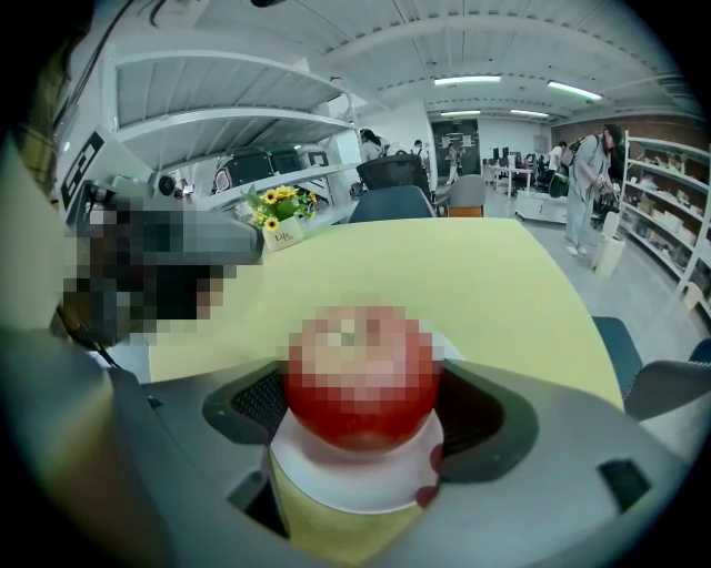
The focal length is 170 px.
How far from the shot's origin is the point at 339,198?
7.019 ft

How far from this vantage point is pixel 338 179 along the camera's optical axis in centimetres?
203.5

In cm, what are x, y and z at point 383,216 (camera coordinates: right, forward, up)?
(10.6, 71.5, 27.7)

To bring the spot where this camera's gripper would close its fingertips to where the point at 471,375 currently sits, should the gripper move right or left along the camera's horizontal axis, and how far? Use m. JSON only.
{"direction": "right", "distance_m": 0.053}

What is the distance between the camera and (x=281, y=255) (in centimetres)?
43.5

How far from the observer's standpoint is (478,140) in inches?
149.66

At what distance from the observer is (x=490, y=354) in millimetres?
121

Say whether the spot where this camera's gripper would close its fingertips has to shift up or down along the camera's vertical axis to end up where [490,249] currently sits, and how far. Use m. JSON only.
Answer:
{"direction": "up", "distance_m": 0.106}

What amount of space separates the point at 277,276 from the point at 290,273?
0.033 meters

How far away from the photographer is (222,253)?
8.1cm

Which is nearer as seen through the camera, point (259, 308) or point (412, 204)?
point (259, 308)

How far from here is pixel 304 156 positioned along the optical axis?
1166 millimetres

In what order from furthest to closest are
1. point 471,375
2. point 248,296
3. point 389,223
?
point 389,223
point 248,296
point 471,375

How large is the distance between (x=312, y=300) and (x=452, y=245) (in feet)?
0.865

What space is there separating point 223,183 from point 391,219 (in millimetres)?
931

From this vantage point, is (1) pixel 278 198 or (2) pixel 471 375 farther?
(1) pixel 278 198

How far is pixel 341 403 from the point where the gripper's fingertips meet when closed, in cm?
5.2

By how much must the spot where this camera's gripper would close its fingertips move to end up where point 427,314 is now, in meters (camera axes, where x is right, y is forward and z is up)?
(0.083, 0.073, 0.013)

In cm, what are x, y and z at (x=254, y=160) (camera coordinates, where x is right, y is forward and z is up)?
(-60.4, 75.3, 68.6)

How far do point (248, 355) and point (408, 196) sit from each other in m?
0.762

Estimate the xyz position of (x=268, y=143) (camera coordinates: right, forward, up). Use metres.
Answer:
(-0.852, 1.192, 1.263)

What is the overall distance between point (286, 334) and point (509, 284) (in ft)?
0.986

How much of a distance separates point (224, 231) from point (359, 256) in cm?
26.0

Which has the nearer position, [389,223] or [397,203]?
[389,223]

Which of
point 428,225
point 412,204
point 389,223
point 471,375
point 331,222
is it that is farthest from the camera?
point 331,222

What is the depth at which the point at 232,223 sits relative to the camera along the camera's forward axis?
80 mm

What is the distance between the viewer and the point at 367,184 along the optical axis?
1.134m
